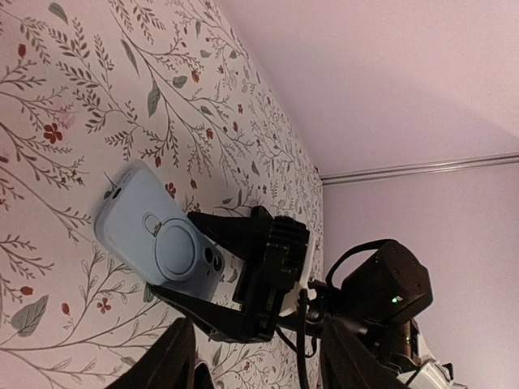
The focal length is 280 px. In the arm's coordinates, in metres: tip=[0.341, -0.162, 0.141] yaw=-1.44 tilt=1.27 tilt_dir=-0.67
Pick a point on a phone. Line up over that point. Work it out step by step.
Phone: at (141, 226)
Spot straight below the gripper: (69, 292)
Gap right in the picture ≈ 0.054 m
Gap up in the picture ≈ 0.053 m
Picture right, in the arm's axes = (cos(yaw), sin(yaw)) = (cos(-1.44), sin(-1.44)) = (0.130, -0.991)
Picture up, in the arm's axes = (-sin(yaw), cos(yaw)) = (0.991, 0.130)
Move = gap right * picture right + gap up * picture up = 0.054 * (0.130, -0.991) + 0.053 * (0.991, 0.130) = (0.060, -0.047) m
New position = tip + move = (0.341, -0.162) + (0.060, -0.047) = (0.401, -0.209) m
Distance to move = sqrt(0.060^2 + (-0.047)^2) = 0.076 m
Lined up already (within 0.02 m)? 0.076 >= 0.02, so no
